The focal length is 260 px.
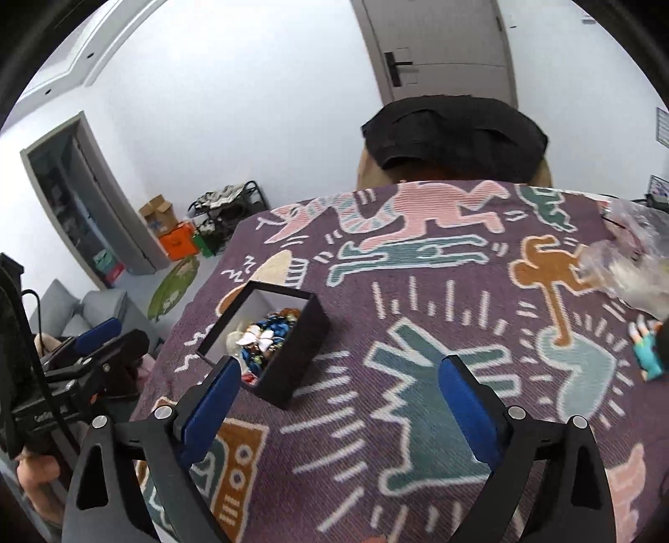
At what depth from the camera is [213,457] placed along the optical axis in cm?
20.9

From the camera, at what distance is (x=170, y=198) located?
194.1 cm

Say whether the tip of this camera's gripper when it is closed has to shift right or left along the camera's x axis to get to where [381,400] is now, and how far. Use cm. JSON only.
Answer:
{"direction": "right", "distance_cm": 3.8}

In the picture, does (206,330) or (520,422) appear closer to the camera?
(520,422)

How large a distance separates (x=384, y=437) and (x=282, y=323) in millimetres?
167

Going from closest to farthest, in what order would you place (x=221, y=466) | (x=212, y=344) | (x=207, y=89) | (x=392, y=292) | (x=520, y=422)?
(x=520, y=422)
(x=221, y=466)
(x=212, y=344)
(x=392, y=292)
(x=207, y=89)

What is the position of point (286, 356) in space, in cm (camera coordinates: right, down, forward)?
(-4.9, 6.4, 23.1)

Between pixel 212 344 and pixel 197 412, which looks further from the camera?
pixel 212 344

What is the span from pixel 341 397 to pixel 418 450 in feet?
0.299

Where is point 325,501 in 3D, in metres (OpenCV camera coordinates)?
(-0.011, 0.183, 0.163)

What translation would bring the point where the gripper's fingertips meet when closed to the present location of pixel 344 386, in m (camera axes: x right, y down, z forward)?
(0.005, 0.061, 0.113)

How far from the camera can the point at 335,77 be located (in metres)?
1.153

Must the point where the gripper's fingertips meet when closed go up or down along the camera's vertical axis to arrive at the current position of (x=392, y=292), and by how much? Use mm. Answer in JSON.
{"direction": "up", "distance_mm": 31}

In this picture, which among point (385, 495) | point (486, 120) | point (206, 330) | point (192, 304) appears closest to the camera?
point (385, 495)

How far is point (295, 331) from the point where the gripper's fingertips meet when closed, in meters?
0.118

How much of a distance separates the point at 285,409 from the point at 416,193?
384 mm

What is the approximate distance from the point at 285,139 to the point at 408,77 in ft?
2.939

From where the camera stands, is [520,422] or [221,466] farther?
[221,466]

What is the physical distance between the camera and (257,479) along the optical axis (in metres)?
0.186

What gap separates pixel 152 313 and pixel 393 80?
8.254 feet

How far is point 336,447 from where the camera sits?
19.9 cm

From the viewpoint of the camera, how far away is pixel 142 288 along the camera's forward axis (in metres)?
2.222

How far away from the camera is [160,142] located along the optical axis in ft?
4.945

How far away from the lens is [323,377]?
256mm

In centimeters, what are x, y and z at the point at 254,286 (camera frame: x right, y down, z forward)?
(-10.5, -0.2, 31.1)

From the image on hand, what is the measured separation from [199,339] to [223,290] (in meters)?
0.099

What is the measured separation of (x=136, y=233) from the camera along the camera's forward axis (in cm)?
203.0
